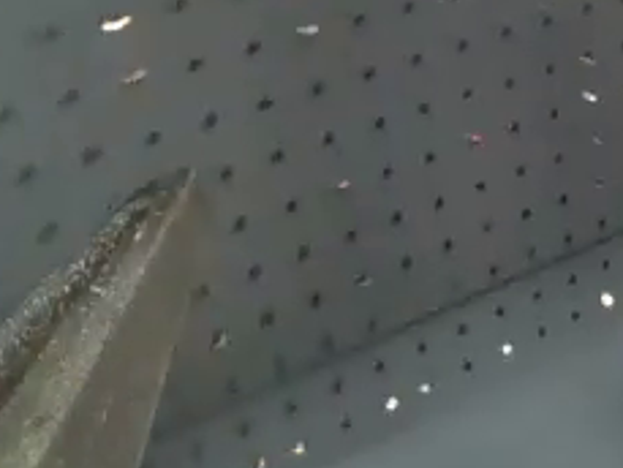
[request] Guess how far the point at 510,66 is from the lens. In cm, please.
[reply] Close to 41.4 centimetres.
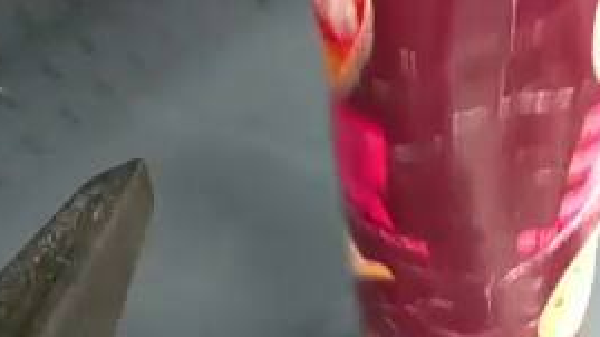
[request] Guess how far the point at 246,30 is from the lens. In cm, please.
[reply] Close to 42.7 centimetres.
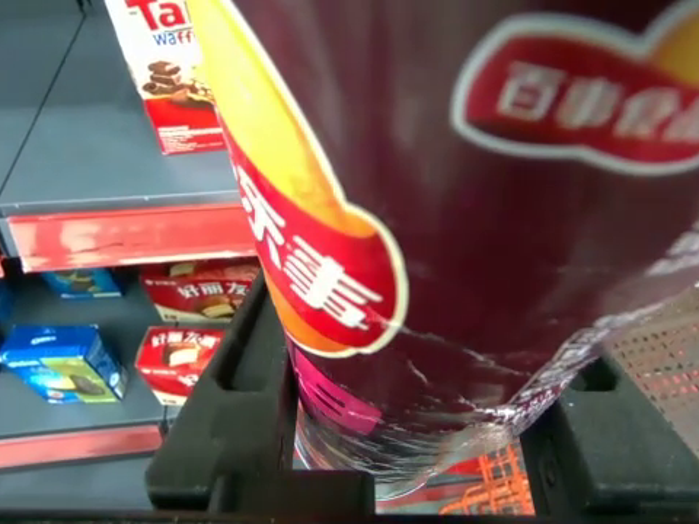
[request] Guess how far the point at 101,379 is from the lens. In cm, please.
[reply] Close to 61.3 centimetres.
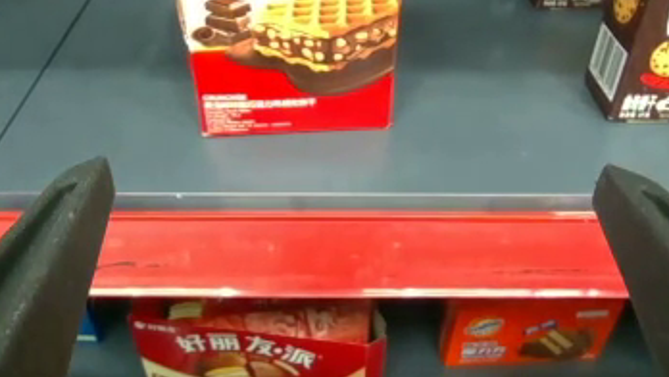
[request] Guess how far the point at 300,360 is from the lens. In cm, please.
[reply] Close to 61.4 centimetres.
